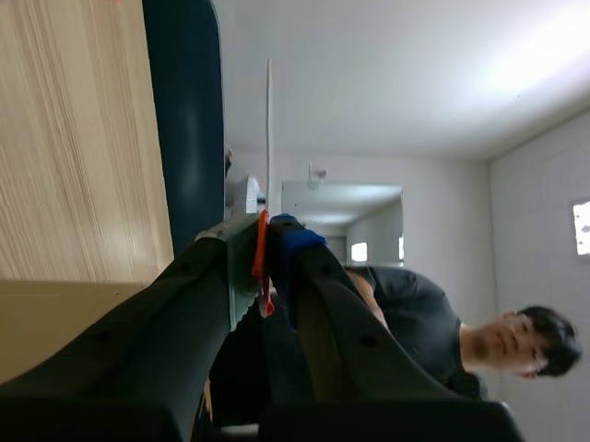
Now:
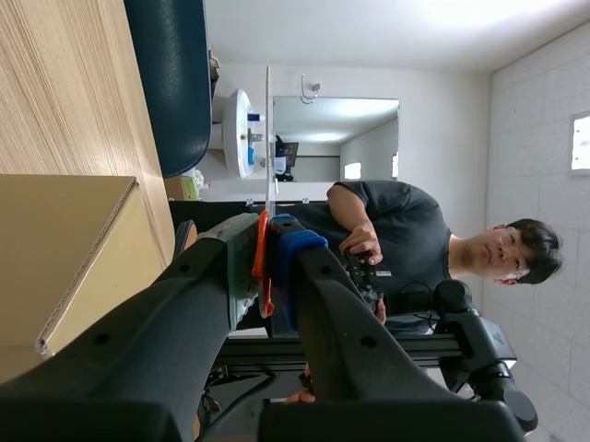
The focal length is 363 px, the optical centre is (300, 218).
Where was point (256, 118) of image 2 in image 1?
[263, 201]
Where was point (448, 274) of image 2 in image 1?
[462, 368]
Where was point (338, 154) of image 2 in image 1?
[345, 235]
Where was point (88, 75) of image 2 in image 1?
[119, 174]
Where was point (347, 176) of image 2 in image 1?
[353, 257]
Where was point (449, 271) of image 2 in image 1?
[462, 364]
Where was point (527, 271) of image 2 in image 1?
[546, 361]
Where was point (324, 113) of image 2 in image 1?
[330, 197]
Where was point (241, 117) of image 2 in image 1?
[251, 200]
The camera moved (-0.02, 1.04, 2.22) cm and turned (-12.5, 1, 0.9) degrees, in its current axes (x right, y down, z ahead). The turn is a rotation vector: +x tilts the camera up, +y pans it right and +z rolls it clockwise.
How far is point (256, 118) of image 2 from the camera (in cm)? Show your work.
Same point in image 1: (263, 201)
Lens distortion: small
Without the rotation = (263, 201) rotated by (12.5, -1, -0.9) degrees = (254, 120)
Disparity in x = 254 − 256 = -2 px, too small to triangulate
Depth by eye ≈ 251.1 cm
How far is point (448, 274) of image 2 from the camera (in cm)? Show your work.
Same point in image 1: (462, 368)
Lens distortion: small
Without the rotation = (462, 368) rotated by (12.5, -1, -0.9) degrees = (446, 279)
Disparity in y = 279 − 274 = 5 px, too small to triangulate
Depth by eye ≈ 117.2 cm
